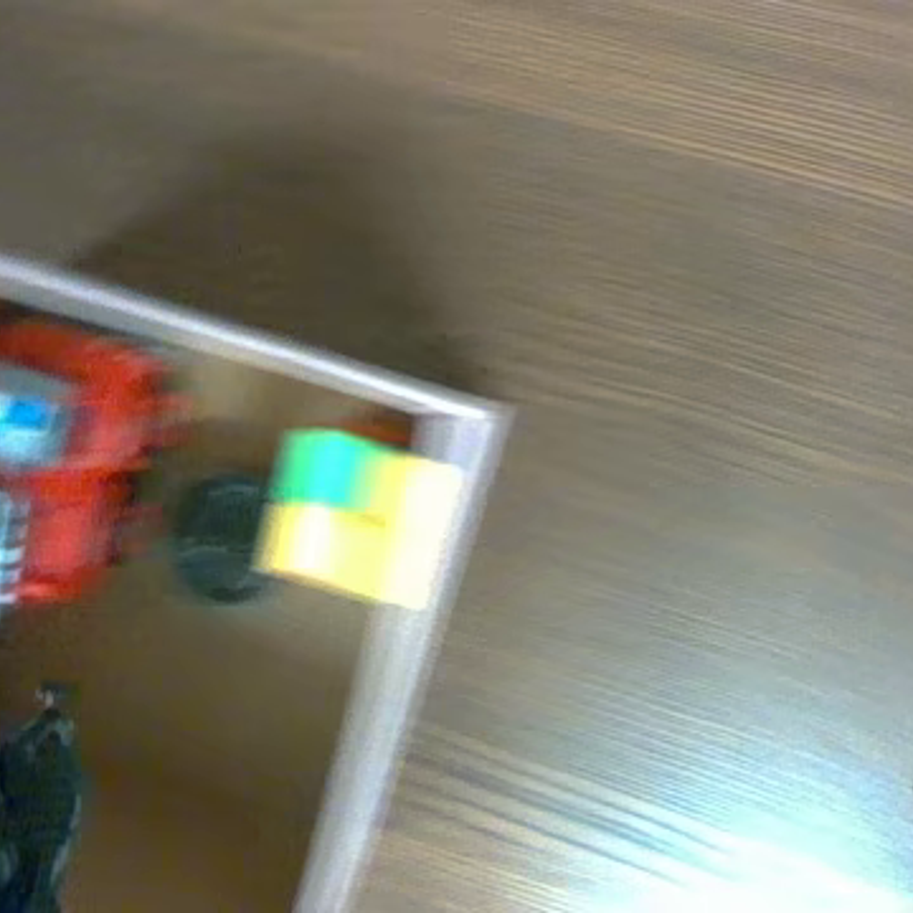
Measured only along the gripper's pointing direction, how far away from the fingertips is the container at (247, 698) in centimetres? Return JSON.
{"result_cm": 19.0}
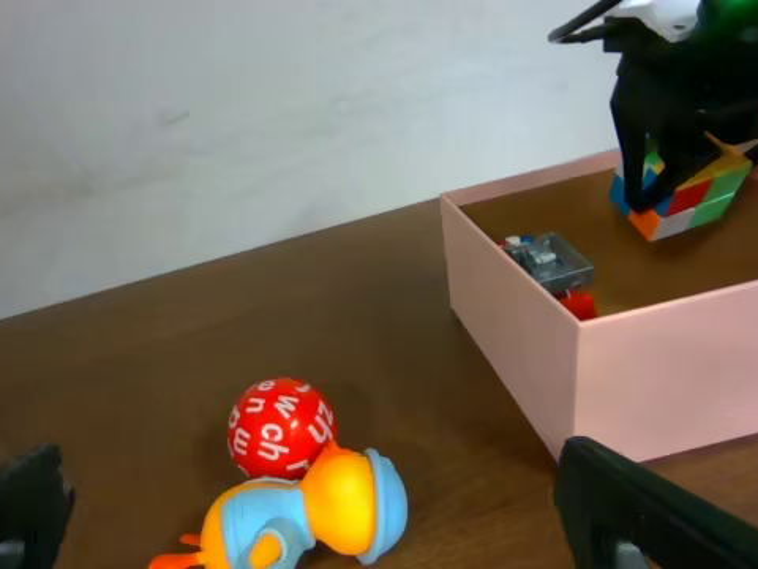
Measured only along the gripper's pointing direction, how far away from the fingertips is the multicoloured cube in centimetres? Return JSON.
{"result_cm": 23.8}
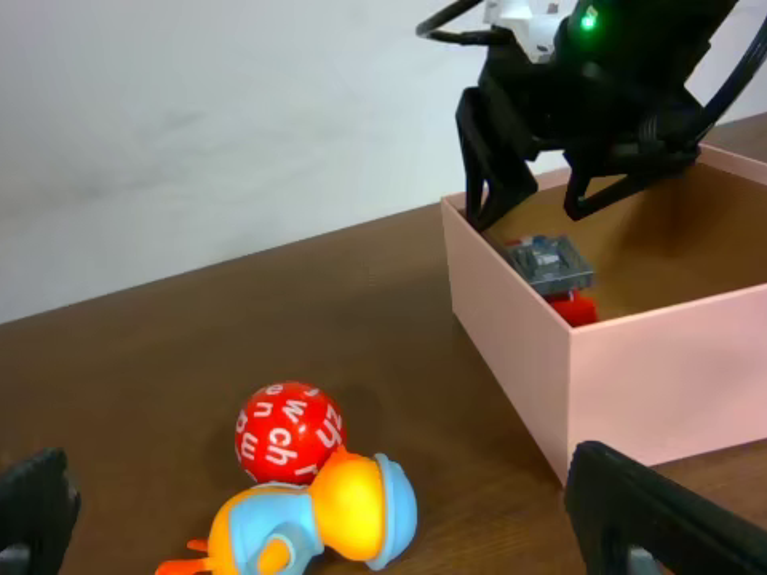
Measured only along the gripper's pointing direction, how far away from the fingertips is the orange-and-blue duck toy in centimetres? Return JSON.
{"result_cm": 10.3}
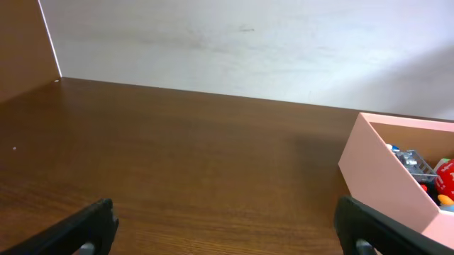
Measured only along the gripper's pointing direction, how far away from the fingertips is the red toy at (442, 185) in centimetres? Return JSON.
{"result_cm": 15.6}
